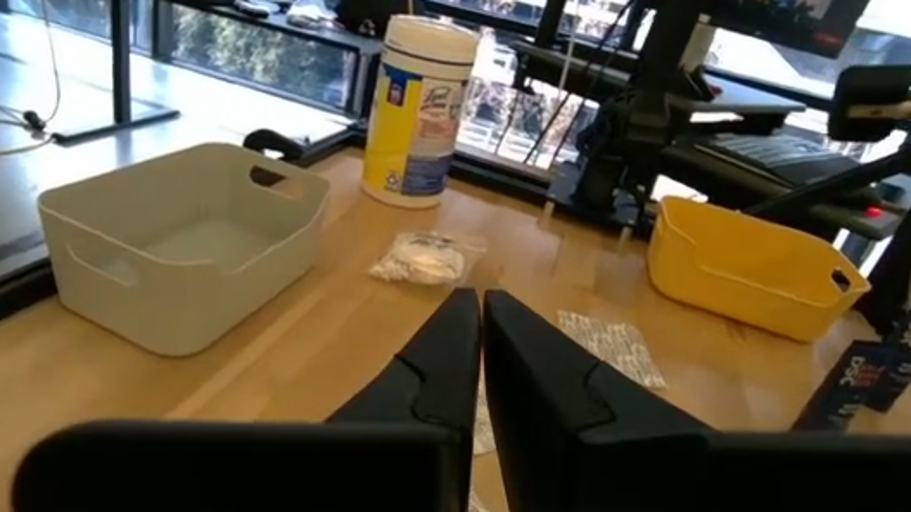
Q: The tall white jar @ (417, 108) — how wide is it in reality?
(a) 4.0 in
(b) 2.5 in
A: a
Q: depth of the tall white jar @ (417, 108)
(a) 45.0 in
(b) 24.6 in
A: b
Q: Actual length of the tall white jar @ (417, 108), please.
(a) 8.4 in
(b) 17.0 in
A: a
